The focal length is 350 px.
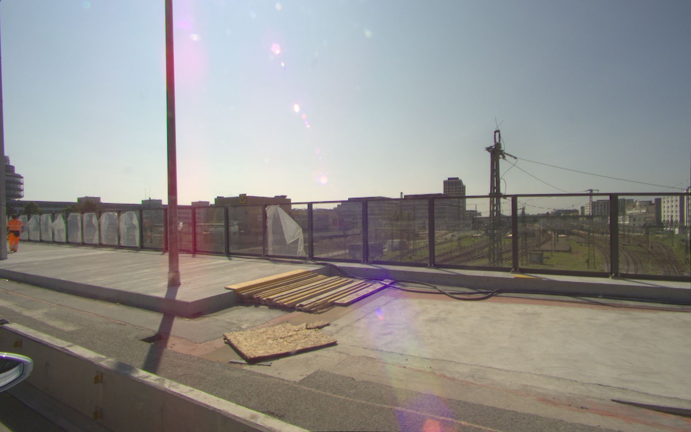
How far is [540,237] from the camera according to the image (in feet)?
27.1

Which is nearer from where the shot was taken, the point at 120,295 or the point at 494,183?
the point at 120,295

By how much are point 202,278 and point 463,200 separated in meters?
6.67

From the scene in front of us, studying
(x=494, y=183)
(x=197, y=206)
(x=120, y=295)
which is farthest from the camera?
(x=494, y=183)

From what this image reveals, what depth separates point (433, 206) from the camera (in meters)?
9.34

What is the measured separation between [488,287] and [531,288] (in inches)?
34.4

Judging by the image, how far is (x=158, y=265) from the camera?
35.8 feet

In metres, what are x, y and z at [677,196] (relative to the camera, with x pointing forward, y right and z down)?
(7.50, 7.03, -0.53)

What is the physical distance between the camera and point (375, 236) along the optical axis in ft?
33.9

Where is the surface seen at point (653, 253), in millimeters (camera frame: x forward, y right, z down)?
(7609, 6627, 644)

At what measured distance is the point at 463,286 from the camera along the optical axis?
27.3 ft

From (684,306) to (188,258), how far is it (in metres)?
13.2

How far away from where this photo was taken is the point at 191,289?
7.29m

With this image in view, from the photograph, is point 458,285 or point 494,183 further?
point 494,183

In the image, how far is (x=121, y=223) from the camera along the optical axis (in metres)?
17.5

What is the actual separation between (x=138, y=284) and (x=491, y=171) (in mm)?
17215

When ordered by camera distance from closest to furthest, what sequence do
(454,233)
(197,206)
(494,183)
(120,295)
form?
1. (120,295)
2. (454,233)
3. (197,206)
4. (494,183)

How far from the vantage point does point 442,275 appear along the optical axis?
8552 mm

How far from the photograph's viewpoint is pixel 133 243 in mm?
17346

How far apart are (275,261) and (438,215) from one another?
17.1 feet

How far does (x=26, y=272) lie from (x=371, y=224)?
32.9 feet

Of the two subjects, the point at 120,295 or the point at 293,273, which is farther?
the point at 293,273

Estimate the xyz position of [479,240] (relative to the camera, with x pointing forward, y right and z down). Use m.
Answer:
(8.93, 3.36, 0.44)
